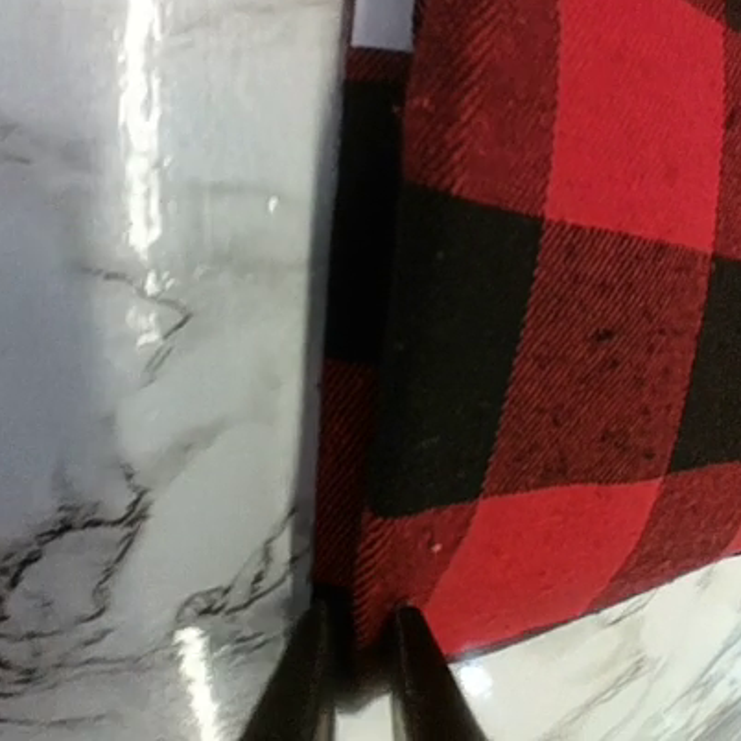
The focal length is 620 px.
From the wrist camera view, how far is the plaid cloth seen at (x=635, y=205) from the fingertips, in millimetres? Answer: about 79 mm
